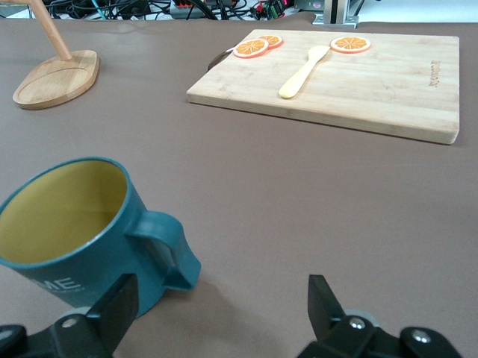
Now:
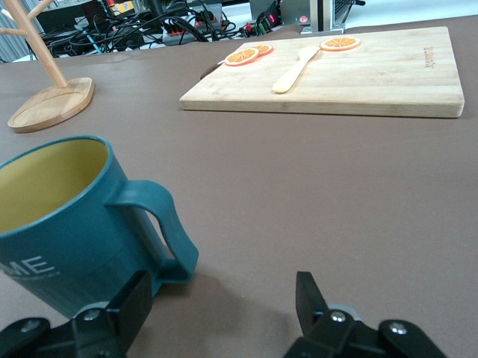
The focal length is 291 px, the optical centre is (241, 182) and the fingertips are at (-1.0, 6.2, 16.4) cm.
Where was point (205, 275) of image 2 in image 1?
[204, 282]
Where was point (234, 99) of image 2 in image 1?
[240, 99]
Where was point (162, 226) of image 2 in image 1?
[173, 253]
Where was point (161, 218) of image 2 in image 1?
[173, 247]
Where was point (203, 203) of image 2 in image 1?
[205, 209]
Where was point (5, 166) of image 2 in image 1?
[30, 184]
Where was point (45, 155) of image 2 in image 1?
[65, 173]
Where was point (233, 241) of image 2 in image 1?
[231, 251]
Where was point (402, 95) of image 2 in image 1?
[402, 116]
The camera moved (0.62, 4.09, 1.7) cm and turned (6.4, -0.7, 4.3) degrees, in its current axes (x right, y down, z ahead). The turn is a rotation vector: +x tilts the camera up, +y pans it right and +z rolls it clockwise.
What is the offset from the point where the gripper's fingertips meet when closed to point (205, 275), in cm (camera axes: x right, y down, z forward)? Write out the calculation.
Same point in image 1: (204, 282)
Lens distortion: small
Without the rotation = (204, 282) rotated by (-6.4, 0.7, -4.3) degrees = (215, 322)
Parallax in y = 322 − 275 = 47 px
Pixels from centre = 322 − 182 = 140 px
Depth = (focal length × move down − pixels from centre × move ahead) / parallax = (291 × 4.09 − 140 × 1.7) / 47 = (1190.19 − 238) / 47 = 952.19 / 47 = 20.3 cm
Right of the camera = (x − centre x) × depth / focal length = (205 − 241) × 20.3 / 291 = -2.5 cm
Down from the camera = (y − centre y) × depth / focal length = (275 − 182) × 20.3 / 291 = 6.5 cm
From the fingertips = (right, down, depth) − fingertips = (-2.5, 6.5, 20.3) − (-1.0, 6.2, 16.4) = (-1.5, 0.3, 3.9) cm
Is that point where the fingertips would close? no
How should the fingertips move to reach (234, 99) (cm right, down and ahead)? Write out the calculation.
Same point in image 1: (240, 99)
Lens distortion: small
Without the rotation = (240, 99) rotated by (-6.4, 0.7, -4.3) degrees = (239, 133)
Parallax in y = 133 − 99 = 34 px
Pixels from centre = 133 − 182 = -49 px
Depth = (focal length × move down − pixels from centre × move ahead) / parallax = (291 × 4.09 − (-49) × 1.7) / 34 = (1190.19 − (-83.3)) / 34 = 1273.49 / 34 = 37.5 cm
Right of the camera = (x − centre x) × depth / focal length = (234 − 241) × 37.5 / 291 = -0.9 cm
Down from the camera = (y − centre y) × depth / focal length = (99 − 182) × 37.5 / 291 = -10.7 cm
From the fingertips = (right, down, depth) − fingertips = (-0.9, -10.7, 37.5) − (-1.0, 6.2, 16.4) = (0.1, -16.9, 21.1) cm
Is that point where the fingertips would close? no
